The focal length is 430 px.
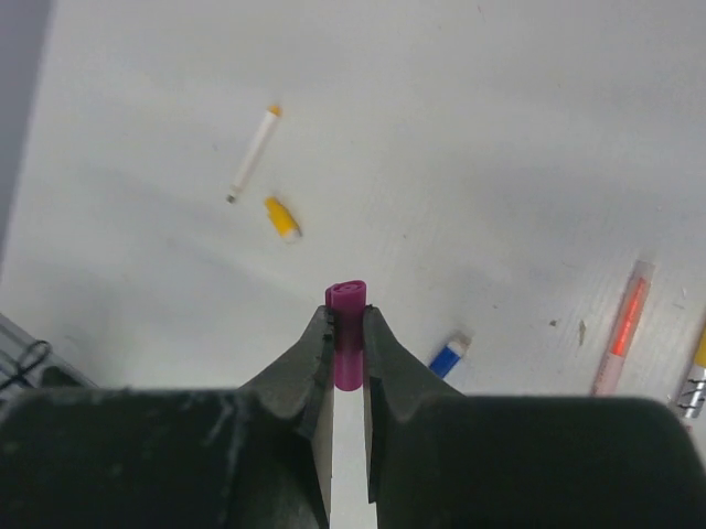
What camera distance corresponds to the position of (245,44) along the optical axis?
1.193 feet

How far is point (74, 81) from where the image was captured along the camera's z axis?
1.525 ft

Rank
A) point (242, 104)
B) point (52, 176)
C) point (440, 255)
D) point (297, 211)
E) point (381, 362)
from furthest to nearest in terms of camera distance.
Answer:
point (52, 176), point (242, 104), point (297, 211), point (440, 255), point (381, 362)

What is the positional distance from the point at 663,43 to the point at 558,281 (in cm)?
14.4

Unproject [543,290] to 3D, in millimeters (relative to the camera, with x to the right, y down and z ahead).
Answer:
(116, 14, 263)

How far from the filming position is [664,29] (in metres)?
0.238

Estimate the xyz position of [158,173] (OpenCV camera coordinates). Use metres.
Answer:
(-0.187, -0.090, 0.407)

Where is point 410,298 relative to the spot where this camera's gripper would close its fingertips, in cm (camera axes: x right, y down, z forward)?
(4.1, 0.4, 15.0)

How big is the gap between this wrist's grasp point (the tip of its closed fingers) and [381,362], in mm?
54

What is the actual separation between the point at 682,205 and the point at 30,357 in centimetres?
62.4

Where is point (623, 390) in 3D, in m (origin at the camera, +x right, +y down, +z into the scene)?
(0.155, 0.071, 0.244)

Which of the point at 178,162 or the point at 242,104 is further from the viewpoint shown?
the point at 178,162

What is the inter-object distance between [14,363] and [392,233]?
1.594 ft

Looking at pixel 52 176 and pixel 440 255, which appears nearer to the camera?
pixel 440 255

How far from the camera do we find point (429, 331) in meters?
0.293

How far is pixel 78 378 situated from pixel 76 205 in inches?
7.33

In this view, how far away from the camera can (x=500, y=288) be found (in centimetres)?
27.4

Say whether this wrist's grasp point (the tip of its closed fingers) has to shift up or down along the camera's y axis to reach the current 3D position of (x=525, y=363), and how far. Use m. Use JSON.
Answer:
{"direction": "down", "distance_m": 0.042}

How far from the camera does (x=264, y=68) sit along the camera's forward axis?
13.97 inches

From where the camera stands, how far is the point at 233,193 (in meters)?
0.366

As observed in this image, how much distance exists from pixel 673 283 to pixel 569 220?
0.064m

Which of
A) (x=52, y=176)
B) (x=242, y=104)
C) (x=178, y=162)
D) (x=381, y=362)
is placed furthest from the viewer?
(x=52, y=176)

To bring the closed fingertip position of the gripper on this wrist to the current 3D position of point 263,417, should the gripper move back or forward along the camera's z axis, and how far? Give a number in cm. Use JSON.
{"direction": "back", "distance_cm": 10.8}

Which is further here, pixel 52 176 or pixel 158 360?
pixel 52 176

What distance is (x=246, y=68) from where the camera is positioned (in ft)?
1.191

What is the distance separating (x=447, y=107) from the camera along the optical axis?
0.949ft

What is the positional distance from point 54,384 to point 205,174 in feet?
0.966
